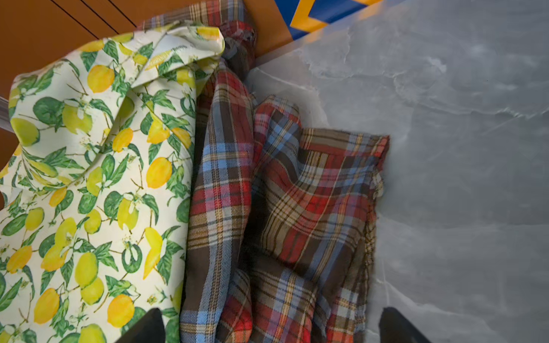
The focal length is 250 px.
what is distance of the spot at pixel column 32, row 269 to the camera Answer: Its depth is about 20.3 cm.
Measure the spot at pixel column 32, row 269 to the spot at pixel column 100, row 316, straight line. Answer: Estimated: 8.0 cm.
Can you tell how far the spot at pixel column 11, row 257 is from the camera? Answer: I'd say 21.3 cm.
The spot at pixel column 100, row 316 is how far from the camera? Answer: It's roughly 17.8 cm from the lens.
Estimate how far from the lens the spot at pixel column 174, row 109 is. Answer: It's 21.7 cm away.
